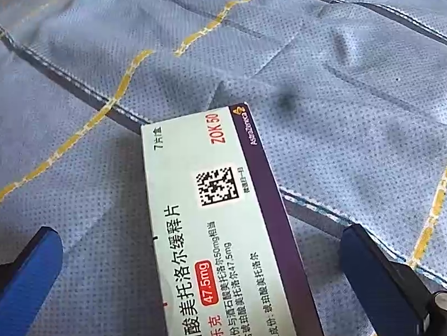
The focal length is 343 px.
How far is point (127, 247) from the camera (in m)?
0.123
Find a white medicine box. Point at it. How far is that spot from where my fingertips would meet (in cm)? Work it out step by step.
Where the fingertips would meet: pixel (205, 228), depth ≈ 12.9 cm
White medicine box: pixel (227, 254), depth ≈ 9.9 cm
Ahead = object depth - fingertip depth = 9.9 - 12.9 = -3.0 cm
Right of the fingertips ≈ 0.7 cm
Down from the fingertips ≈ 0.0 cm
Distance = sqrt(ahead^2 + right^2 + down^2) = sqrt((-3.0)^2 + 0.7^2 + 0.0^2) = 3.1 cm
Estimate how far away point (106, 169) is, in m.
0.146
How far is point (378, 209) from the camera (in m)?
0.118
